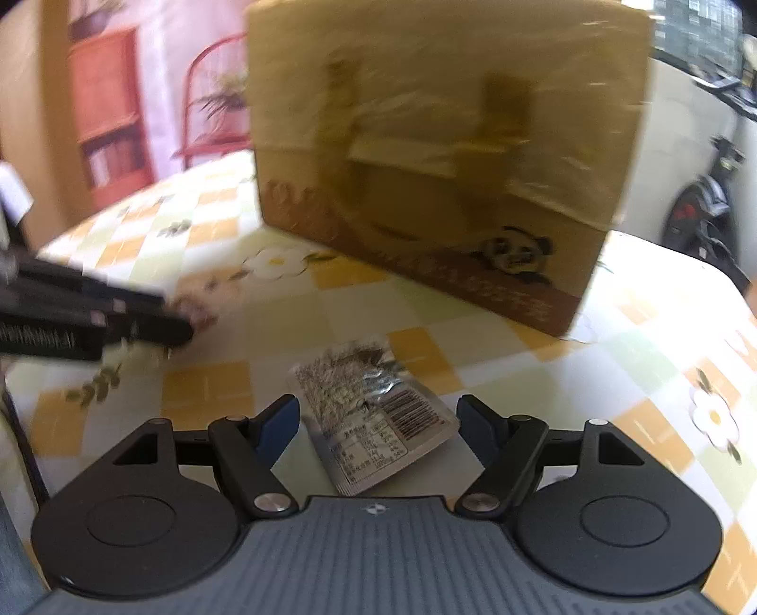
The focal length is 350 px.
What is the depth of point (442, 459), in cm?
14.4
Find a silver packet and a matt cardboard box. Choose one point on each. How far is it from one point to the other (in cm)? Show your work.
Silver packet: at (369, 417), depth ≈ 13.7 cm
Matt cardboard box: at (392, 118), depth ≈ 19.4 cm
Offset across the image ≈ 16.3 cm
Depth offset = 19.4 - 13.7 = 5.7 cm
Total distance = sqrt(offset across the image^2 + depth offset^2) = sqrt(16.3^2 + 5.7^2) = 17.3 cm
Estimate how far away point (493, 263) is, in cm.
21.4
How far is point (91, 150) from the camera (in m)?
0.656
